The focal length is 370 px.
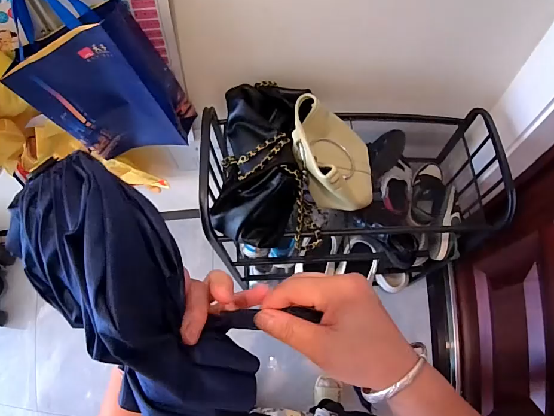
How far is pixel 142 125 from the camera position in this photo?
0.74 meters

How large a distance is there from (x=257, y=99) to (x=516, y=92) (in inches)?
22.84

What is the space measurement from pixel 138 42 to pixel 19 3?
0.22m

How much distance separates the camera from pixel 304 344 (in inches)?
9.46

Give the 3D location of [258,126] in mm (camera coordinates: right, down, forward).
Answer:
(-32, -147, 648)

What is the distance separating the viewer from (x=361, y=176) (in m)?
0.68

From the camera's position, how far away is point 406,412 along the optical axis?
0.23 metres

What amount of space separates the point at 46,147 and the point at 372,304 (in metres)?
0.82

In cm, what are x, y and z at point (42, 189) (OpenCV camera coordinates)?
(-12.3, -1.5, 16.5)

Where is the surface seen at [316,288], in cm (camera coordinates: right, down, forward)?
(2.7, 5.5, 24.7)

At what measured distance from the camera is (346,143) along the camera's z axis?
69.8 cm

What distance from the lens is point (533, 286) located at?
0.80 metres

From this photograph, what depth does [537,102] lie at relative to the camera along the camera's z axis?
23.44 inches

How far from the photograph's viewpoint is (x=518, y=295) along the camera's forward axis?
864 millimetres

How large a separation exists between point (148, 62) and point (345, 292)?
516 mm

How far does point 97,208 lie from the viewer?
0.520 feet
